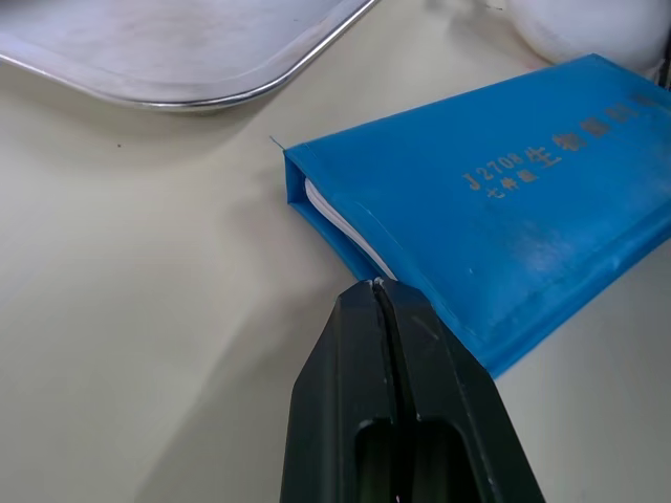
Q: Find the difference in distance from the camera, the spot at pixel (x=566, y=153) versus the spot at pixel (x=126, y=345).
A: 4.0 centimetres
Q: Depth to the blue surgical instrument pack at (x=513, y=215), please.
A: 11.6 centimetres
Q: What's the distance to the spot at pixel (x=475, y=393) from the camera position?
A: 6.2 centimetres
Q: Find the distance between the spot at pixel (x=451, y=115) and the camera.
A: 14.5 centimetres
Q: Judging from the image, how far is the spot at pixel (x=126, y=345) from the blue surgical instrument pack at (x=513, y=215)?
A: 10.8 centimetres
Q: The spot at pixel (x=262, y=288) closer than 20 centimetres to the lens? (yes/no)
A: yes
